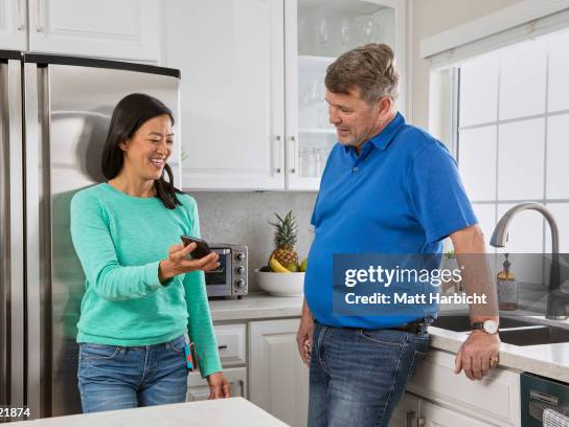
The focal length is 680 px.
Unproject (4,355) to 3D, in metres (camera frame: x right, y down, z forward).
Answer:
(-0.85, 0.43, 2.07)

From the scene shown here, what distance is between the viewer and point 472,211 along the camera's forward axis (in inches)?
65.7

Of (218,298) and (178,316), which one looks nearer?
(178,316)

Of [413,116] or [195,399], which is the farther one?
[413,116]

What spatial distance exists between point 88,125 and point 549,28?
1653 millimetres

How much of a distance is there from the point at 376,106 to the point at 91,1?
4.30 ft

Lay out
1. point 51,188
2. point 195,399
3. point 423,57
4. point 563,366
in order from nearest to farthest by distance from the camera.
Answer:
point 563,366, point 51,188, point 195,399, point 423,57

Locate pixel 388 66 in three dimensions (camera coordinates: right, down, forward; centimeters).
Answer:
(27, -38, 177)

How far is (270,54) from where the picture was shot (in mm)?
2982

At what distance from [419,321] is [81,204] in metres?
0.92

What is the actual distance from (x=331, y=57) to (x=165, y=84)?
3.66 ft

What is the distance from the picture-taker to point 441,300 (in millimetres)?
2506

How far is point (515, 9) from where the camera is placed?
2559 millimetres

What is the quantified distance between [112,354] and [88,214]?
1.16ft

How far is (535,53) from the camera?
269 centimetres

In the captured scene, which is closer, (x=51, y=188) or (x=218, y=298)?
(x=51, y=188)

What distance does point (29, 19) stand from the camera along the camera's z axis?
2.43 m

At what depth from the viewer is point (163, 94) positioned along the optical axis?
2323mm

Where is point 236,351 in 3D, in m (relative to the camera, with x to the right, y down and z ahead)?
(-0.19, 0.54, 2.67)

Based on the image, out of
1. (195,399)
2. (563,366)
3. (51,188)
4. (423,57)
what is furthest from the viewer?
(423,57)

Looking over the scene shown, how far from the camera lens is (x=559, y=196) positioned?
258 cm

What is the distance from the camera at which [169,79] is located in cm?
234

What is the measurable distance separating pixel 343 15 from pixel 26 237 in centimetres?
188
